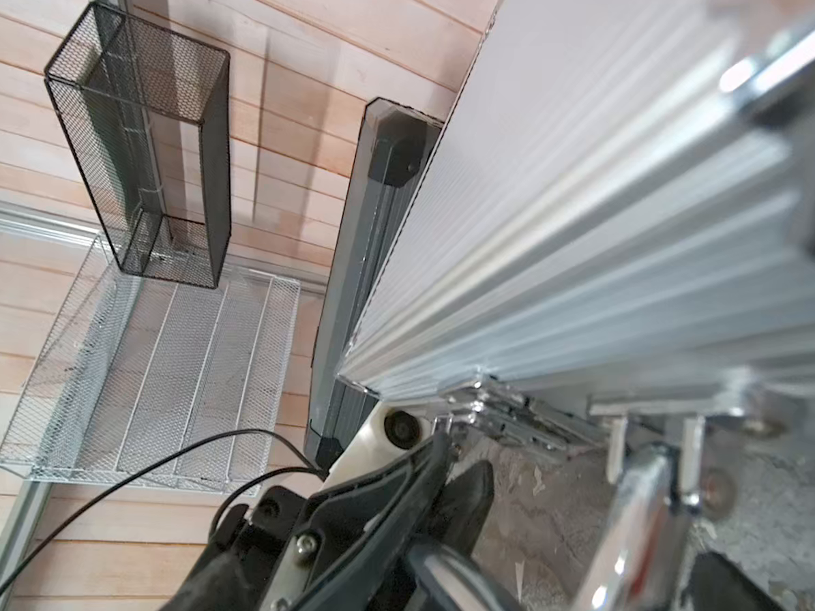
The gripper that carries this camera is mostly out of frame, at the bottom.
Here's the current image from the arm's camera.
Operator: need to line up on the chrome handle @ (x=610, y=555), how much each way
Reply in plain English.
Robot: 0.8 in right and 1.1 in up.
Operator: Estimate depth: the chrome handle @ (x=610, y=555). Reply in plain English.
Robot: That's 2.7 in.
